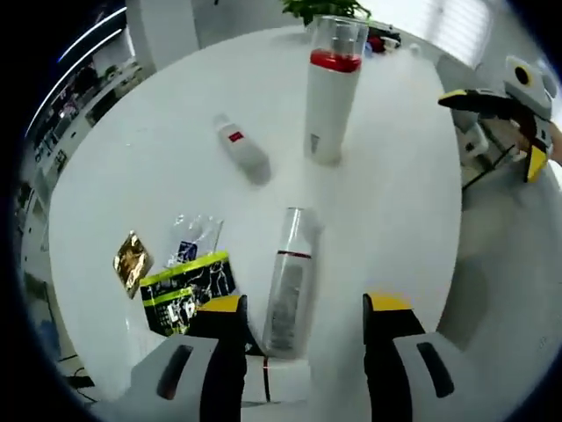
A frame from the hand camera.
Prompt: Give me the range from the camera to the green-and-black sachet @ column 186, row 286. I need it in m. Digits only.
Response: 0.147

Prompt: What's the depth to the white table @ column 404, row 202, in m? Digits only.
Response: 0.200

Prompt: Please tell me the depth of the silver cap @ column 290, row 280 as seen from the camera. I need it in m. Digits only.
Response: 0.133

